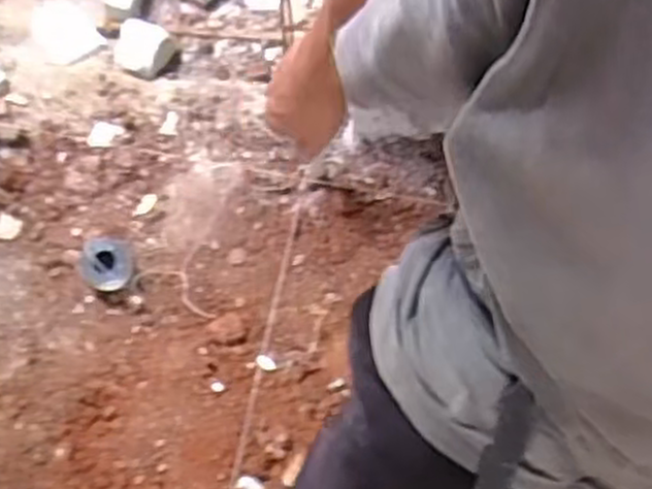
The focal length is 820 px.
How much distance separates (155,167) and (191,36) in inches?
13.98

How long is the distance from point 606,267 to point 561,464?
32.3 centimetres

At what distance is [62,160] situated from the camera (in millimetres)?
1608

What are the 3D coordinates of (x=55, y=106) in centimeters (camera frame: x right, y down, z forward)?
(-54.7, -27.8, 168.5)

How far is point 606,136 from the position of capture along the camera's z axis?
0.753ft

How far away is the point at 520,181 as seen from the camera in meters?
0.27

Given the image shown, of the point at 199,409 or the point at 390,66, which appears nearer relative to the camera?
the point at 390,66

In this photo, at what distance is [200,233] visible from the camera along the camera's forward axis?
151.4 cm

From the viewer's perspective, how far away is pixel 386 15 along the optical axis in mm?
336

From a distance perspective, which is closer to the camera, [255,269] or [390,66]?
[390,66]

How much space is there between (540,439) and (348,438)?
0.15m

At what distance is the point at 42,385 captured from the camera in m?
1.39

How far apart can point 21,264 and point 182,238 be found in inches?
11.72

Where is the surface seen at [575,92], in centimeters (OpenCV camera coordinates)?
(7.1, -4.3, 23.2)

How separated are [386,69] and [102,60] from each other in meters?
1.54

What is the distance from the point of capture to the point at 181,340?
4.716 ft

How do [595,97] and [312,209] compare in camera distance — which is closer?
[595,97]

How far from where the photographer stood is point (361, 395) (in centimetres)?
61.6

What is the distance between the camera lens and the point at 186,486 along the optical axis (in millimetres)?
1312

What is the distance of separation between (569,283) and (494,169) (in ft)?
0.16

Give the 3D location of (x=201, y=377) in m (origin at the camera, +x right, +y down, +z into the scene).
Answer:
(-0.212, 0.227, 1.400)

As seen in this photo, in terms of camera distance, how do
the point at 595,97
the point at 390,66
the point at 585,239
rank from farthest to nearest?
the point at 390,66
the point at 585,239
the point at 595,97

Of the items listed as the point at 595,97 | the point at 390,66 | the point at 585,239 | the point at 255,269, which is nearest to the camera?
the point at 595,97
